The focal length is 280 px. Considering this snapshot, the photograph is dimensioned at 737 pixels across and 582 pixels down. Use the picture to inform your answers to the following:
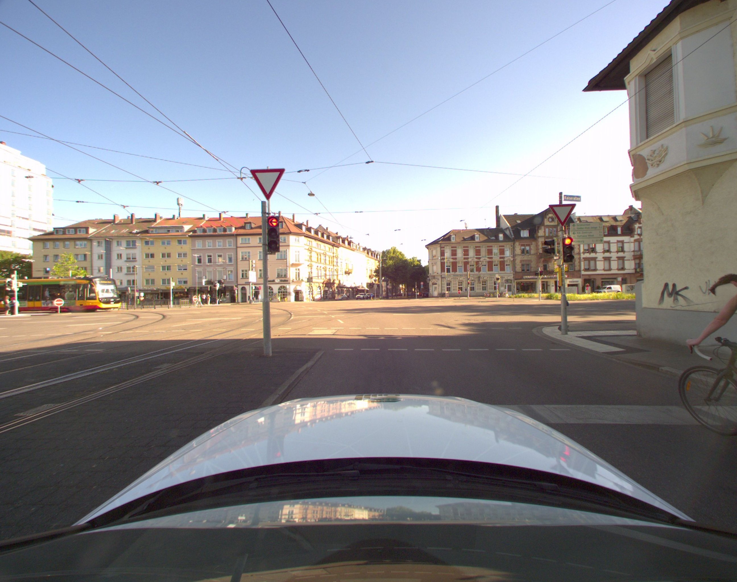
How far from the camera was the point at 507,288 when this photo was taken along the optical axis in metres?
57.4

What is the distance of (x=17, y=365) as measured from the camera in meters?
5.74

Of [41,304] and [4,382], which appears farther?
[41,304]

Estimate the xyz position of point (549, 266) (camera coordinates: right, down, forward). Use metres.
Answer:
(36.19, -4.54, 56.65)

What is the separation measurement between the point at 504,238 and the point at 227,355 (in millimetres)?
60922

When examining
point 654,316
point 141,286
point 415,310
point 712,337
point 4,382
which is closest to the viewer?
point 712,337

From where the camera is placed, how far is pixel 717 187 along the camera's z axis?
5842 millimetres

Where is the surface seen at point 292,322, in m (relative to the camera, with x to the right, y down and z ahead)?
(-3.90, 1.55, 13.27)

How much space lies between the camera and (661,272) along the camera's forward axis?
23.2ft

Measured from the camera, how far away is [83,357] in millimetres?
6361

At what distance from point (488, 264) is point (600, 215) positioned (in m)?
27.5

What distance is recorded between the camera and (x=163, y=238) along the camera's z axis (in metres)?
58.5

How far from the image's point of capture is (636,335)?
25.4ft

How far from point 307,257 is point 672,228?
2322 inches

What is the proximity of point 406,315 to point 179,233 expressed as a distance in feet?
202

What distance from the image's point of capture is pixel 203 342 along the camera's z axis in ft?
26.8

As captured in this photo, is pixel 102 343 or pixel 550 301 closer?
pixel 102 343

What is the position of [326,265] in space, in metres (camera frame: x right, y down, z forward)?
(-11.96, -6.09, 70.13)

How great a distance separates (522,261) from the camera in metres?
57.2

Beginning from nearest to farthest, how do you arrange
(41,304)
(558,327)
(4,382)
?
(4,382) → (558,327) → (41,304)

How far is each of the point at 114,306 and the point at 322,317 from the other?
86.6ft

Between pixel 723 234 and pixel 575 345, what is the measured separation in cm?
363

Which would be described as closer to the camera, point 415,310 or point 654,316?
point 654,316
